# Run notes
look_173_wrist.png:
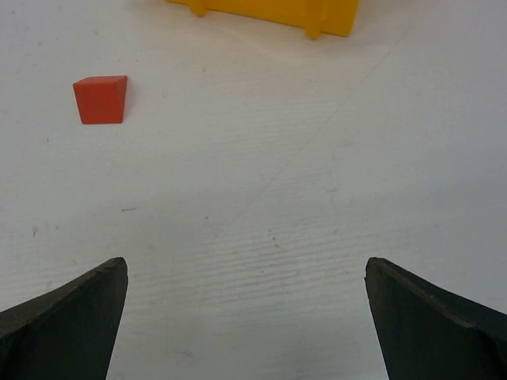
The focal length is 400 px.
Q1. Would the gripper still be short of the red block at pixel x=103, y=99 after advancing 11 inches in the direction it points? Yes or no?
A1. no

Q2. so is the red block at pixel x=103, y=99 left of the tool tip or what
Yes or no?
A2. yes

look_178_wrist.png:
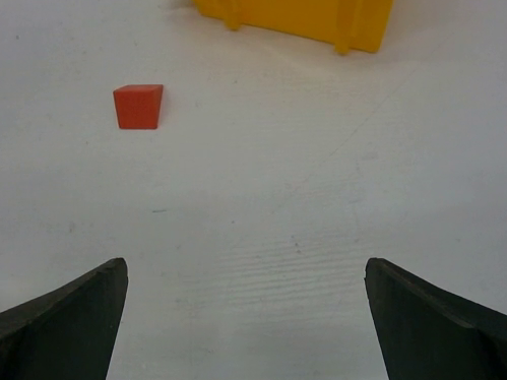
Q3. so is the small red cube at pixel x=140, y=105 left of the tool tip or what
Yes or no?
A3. yes

